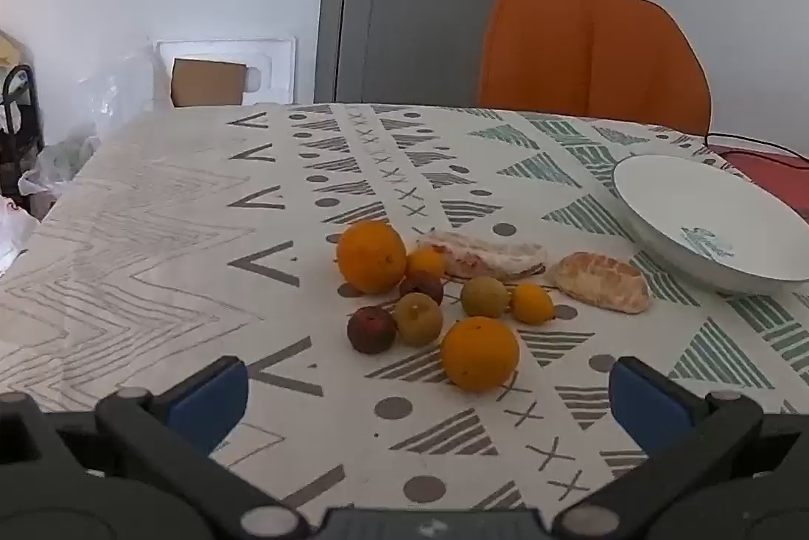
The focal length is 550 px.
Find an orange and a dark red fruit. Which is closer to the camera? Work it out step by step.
Orange: pixel (369, 252), depth ~ 30.9 cm
Dark red fruit: pixel (369, 329), depth ~ 27.9 cm
Compare the depths: 27.9 < 30.9
Answer: dark red fruit
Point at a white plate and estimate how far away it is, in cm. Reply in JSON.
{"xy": [717, 226], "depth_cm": 45.9}
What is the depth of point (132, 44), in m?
1.500
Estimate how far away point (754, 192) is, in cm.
47.2
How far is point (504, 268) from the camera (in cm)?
34.7
